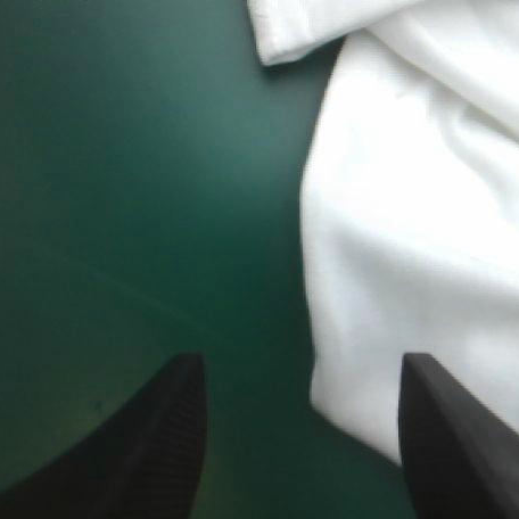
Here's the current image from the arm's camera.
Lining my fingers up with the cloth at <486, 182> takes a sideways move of 56 millimeters right.
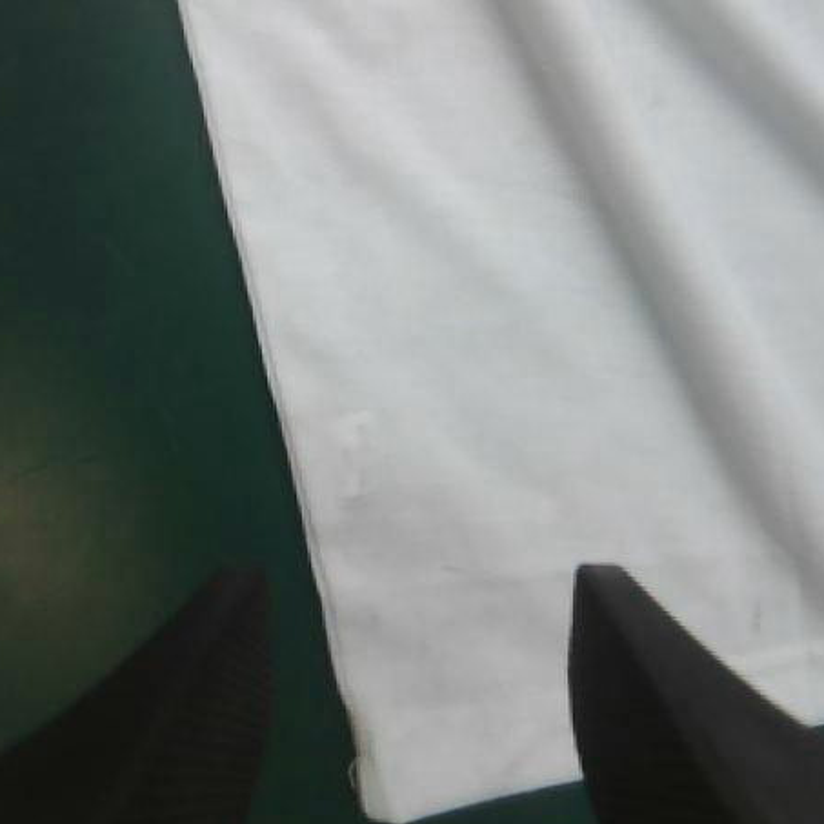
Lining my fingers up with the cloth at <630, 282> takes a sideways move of 54 millimeters right.
